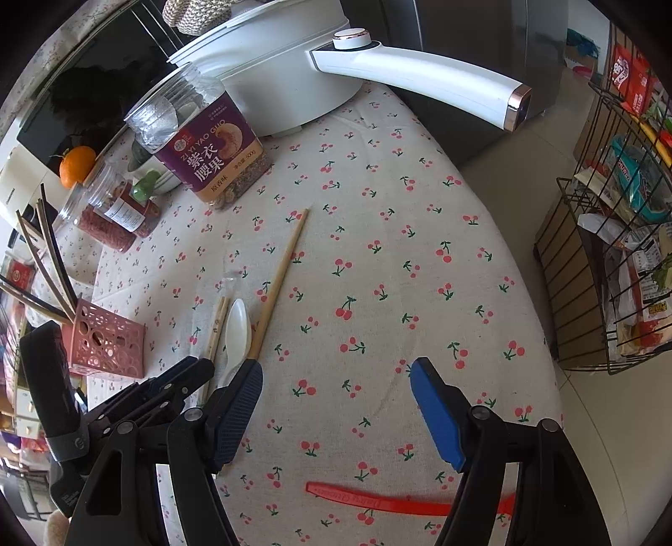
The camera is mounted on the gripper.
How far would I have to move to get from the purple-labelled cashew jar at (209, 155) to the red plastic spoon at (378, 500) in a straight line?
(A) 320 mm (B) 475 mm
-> (A)
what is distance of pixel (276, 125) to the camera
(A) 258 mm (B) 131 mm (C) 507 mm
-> (A)
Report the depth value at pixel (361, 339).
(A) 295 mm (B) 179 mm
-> (B)
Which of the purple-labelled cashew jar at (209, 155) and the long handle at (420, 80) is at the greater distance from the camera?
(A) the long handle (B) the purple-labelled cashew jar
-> (B)
